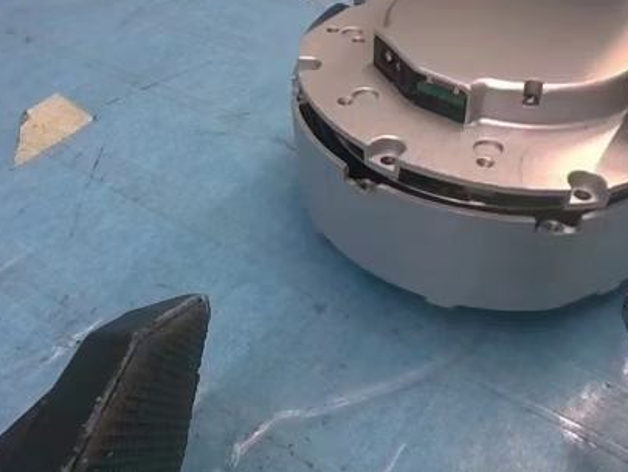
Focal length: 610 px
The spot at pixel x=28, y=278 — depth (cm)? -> 15.2 centimetres
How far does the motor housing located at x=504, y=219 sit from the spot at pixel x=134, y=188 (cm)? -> 10.9 centimetres
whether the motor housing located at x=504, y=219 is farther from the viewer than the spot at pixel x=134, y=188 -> No
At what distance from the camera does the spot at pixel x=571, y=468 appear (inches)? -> 4.2 inches
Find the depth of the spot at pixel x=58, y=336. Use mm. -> 138 millimetres
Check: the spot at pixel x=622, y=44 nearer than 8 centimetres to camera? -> No
